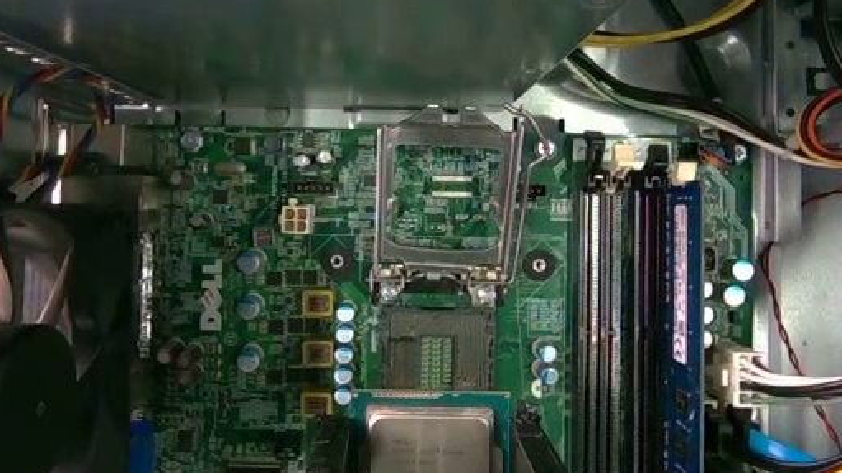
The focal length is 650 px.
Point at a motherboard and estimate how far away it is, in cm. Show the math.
Pixel: (402, 279)
Opposite edges: (149, 315), (699, 359)
Size in pixels = √((699 − 149)² + (359 − 315)²) = 552 px
True size ≈ 19.5 cm
Distance = focal length × true size ÷ size in pixels = 650 × 19.5 ÷ 552 = 23.0 cm
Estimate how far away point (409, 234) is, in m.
0.244
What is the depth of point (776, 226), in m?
0.249
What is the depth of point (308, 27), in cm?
13.9
